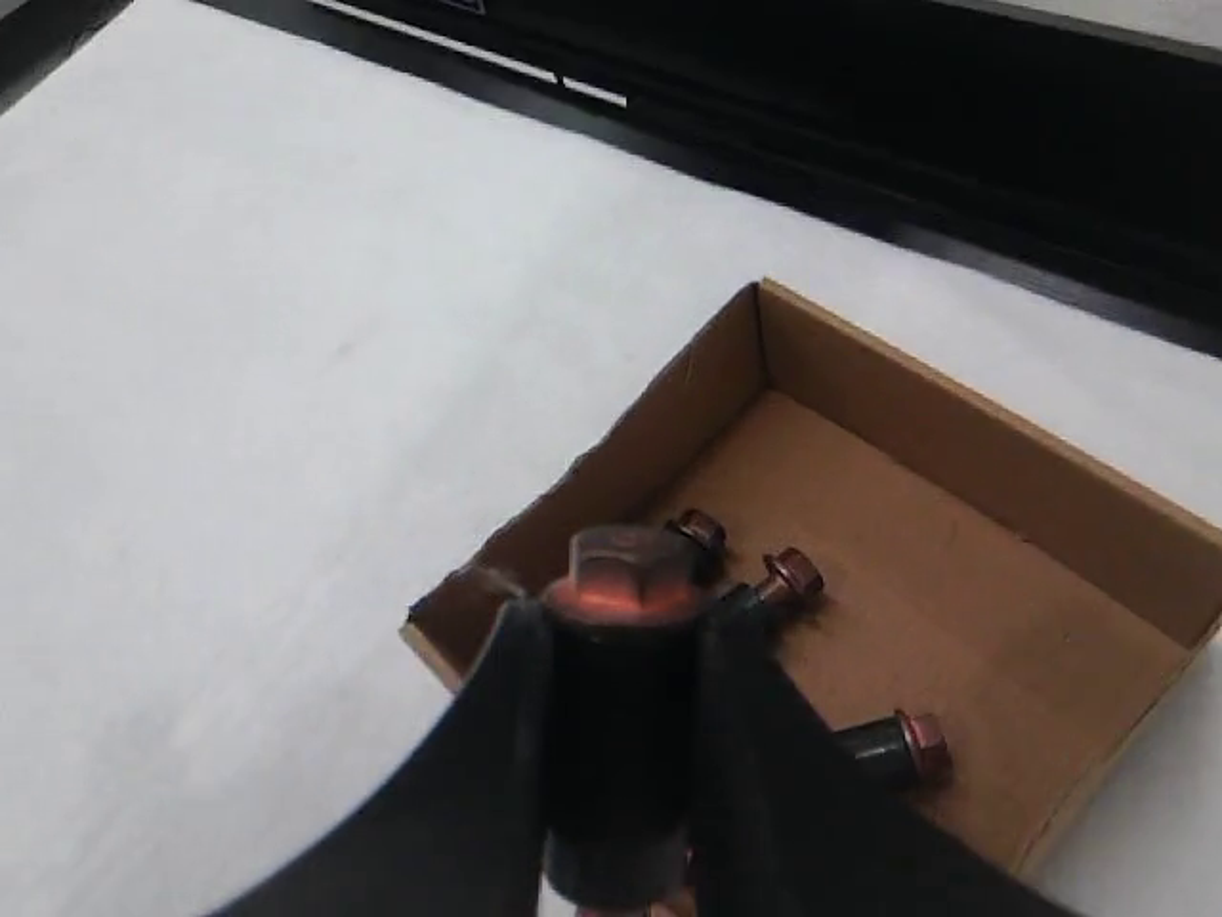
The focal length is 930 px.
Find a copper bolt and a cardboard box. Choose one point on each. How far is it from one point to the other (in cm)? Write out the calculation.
Copper bolt: at (795, 581), depth ≈ 27.4 cm
Cardboard box: at (1024, 597), depth ≈ 27.2 cm
Offset across the image ≈ 6.6 cm
Depth offset = 27.4 - 27.2 = 0.2 cm
Distance = √(offset across the image² + depth offset²) = √(6.6² + 0.2²) = 6.6 cm
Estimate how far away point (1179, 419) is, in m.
0.300
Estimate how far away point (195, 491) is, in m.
0.356
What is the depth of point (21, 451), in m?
0.386
